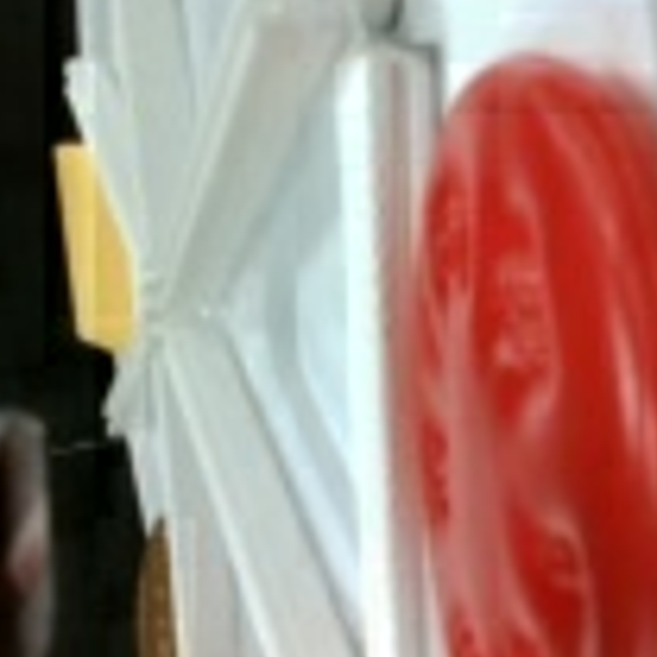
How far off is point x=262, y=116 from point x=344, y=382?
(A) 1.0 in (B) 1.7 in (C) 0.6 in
B
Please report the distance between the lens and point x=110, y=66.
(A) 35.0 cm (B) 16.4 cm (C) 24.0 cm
C
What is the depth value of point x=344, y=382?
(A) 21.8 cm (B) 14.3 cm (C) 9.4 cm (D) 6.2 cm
B
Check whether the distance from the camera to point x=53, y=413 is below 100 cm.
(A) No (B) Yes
B
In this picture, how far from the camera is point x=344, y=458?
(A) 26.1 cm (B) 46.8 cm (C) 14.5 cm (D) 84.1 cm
C
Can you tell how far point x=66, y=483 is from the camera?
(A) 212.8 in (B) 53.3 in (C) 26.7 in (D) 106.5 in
C
